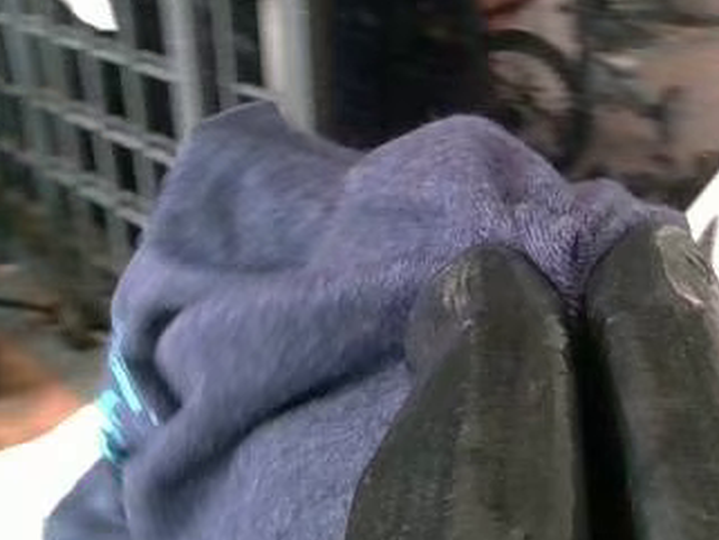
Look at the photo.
- how far is it the surface at column 209, row 357 to the surface at column 599, row 337
- 7.4 centimeters
- Of the surface at column 527, row 267 and the surface at column 209, row 357, which has the smaller depth?
- the surface at column 527, row 267
- Let me know the depth of the surface at column 395, row 507.
- 6.2 centimeters
- What's the range from the camera to the surface at column 193, row 72?
- 121.1 centimeters
